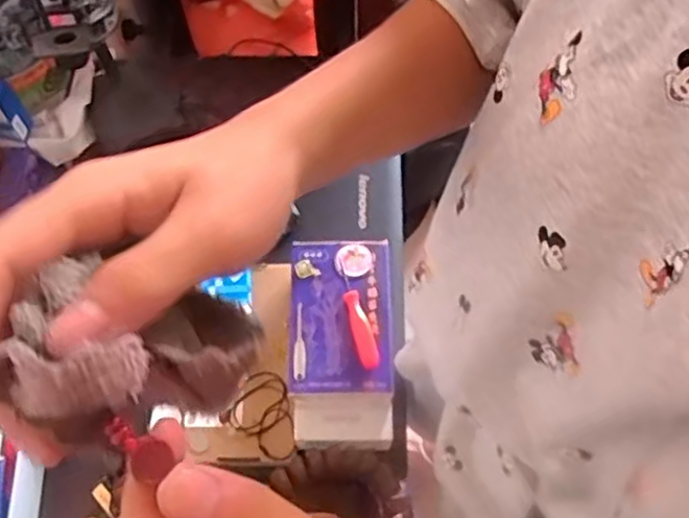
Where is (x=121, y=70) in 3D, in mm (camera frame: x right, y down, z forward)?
(-284, -240, 899)

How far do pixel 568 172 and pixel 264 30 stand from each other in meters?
1.00

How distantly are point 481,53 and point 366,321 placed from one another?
1.071 ft

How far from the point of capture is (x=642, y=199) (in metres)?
0.26

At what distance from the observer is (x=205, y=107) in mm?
874

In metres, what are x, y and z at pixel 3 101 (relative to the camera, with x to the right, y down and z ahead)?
(-0.360, -0.166, 0.746)

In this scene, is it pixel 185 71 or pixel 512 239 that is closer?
pixel 512 239

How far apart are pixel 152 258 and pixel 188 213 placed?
2.1 centimetres

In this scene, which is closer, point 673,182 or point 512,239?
point 673,182

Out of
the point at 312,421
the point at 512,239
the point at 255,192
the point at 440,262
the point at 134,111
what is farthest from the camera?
the point at 134,111

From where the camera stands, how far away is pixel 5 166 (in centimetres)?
78.9

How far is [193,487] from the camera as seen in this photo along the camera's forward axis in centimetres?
20.2

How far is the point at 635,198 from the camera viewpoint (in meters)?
0.26

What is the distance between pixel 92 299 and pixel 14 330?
2.3cm

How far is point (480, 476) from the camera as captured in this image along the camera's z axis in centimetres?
49.9

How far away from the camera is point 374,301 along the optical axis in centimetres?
66.0

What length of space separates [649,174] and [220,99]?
70.3 centimetres

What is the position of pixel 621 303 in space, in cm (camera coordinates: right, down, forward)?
(11.0, 1.7, 28.9)

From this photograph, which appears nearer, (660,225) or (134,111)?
(660,225)

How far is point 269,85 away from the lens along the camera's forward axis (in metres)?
0.91

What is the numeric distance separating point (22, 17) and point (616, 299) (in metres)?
0.66

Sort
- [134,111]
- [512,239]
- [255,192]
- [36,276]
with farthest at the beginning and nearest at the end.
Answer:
[134,111] → [512,239] → [255,192] → [36,276]

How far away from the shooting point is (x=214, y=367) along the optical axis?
224 mm
